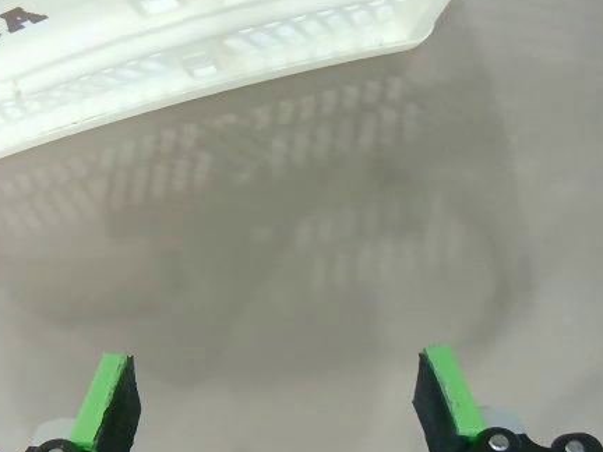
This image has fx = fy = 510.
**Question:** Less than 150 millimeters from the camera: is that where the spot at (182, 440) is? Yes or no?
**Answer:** no

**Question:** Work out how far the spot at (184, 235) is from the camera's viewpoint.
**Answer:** 249 millimeters

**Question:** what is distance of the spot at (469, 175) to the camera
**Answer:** 249 millimeters

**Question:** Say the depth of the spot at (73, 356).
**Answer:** 251 millimeters

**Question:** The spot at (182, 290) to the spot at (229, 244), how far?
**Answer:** 34 millimeters

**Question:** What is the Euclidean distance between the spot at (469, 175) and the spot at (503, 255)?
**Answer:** 46 millimeters

